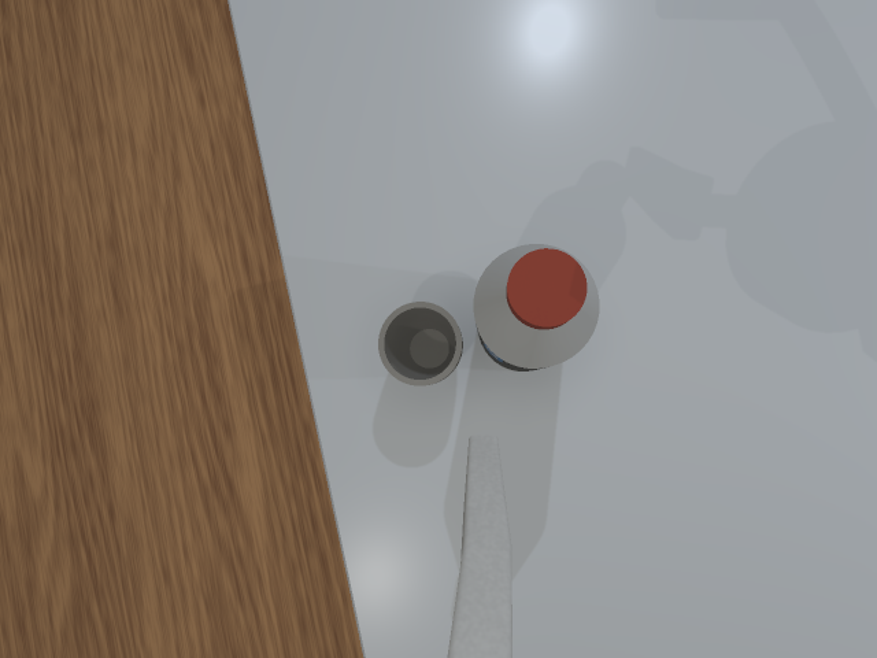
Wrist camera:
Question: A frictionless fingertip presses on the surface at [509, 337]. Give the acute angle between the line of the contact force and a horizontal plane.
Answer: 25°

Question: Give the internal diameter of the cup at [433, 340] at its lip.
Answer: 0.042 meters

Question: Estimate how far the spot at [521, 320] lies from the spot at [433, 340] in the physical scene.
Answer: 0.175 meters

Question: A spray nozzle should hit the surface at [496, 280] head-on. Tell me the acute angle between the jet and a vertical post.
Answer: 65°

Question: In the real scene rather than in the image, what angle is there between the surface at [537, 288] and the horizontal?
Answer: 0°

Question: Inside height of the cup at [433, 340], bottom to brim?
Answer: 0.055 meters

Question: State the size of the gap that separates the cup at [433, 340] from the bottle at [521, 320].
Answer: 0.010 meters

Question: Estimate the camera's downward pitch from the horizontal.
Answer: 83°

